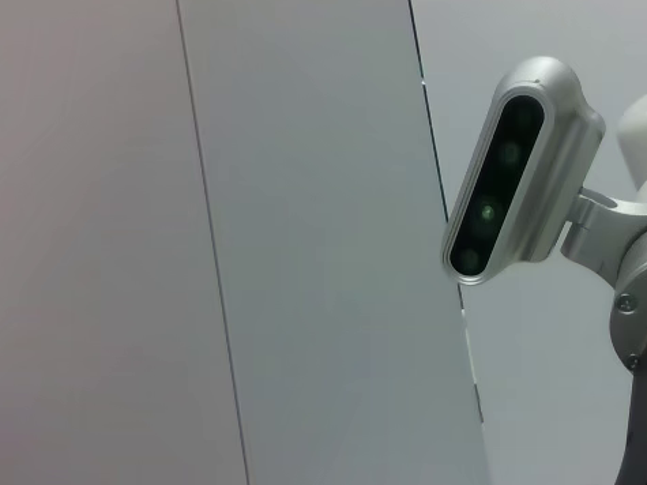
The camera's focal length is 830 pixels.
(1) Camera distance of the surface at x=450, y=314?
a: 95.5cm
b: 188.0cm
Solution: a
(2) Find the difference in distance from the camera, the surface at x=296, y=301 versus the surface at x=68, y=230.
a: 158.1cm
b: 76.6cm
c: 37.1cm
d: 18.0cm
Solution: d
(3) Need the farther of the surface at x=324, y=281 and the surface at x=341, y=60 from the camera.
a: the surface at x=324, y=281
b: the surface at x=341, y=60
Solution: b
(4) Let me know the depth of the surface at x=467, y=147.
a: 98.4cm
b: 212.5cm
Solution: a
(5) I want to know how far the surface at x=556, y=406 is from the camera.
a: 22.0cm
b: 44.8cm
c: 91.3cm
Solution: c
(6) How far off is the surface at x=450, y=314 from the surface at x=324, y=281?
a: 11.5cm
b: 53.3cm
c: 24.7cm
Solution: c
